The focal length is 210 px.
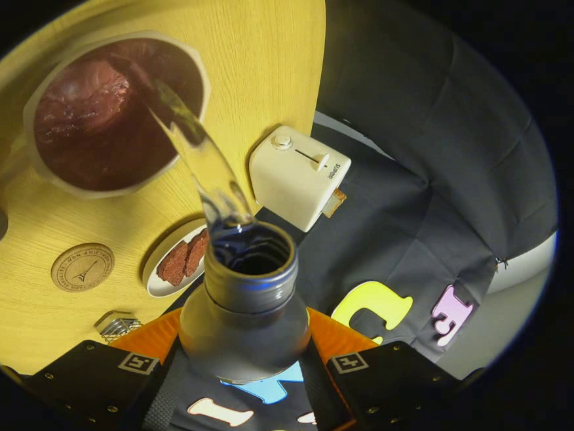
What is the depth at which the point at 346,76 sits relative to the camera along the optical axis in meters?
0.65

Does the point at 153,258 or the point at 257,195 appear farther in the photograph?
the point at 257,195

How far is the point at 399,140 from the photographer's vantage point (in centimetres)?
79.9

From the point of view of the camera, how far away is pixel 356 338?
0.09 m

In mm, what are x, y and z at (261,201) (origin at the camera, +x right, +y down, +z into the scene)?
(-56, -36, 481)

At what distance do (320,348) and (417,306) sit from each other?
836mm

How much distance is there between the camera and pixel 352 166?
84.3 centimetres

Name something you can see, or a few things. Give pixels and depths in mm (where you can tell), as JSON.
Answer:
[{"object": "round coaster", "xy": [82, 267], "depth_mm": 148}, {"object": "wooden table", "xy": [255, 57]}, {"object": "bottle", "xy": [246, 313], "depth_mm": 70}, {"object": "plate", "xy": [156, 277]}, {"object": "cream toaster", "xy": [297, 176], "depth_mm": 342}, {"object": "cup", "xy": [117, 113], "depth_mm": 107}]

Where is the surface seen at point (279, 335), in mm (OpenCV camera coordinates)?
(-1, 59, 80)

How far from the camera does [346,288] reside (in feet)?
2.16

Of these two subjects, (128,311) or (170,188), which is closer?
(170,188)

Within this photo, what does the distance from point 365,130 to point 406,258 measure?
646 mm

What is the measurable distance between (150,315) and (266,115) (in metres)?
0.53

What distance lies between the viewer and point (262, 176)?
37.2 cm

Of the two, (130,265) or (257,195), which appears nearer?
(130,265)

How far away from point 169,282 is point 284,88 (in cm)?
46.3

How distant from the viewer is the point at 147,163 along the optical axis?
0.09 meters

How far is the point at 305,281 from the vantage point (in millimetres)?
652
